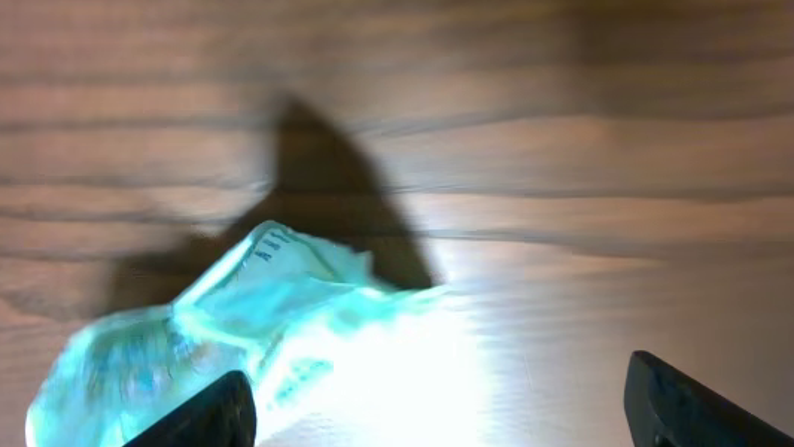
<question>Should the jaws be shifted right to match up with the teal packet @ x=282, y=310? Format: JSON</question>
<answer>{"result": false}</answer>
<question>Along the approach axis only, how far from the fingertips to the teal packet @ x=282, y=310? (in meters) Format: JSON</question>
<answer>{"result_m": 0.043}</answer>
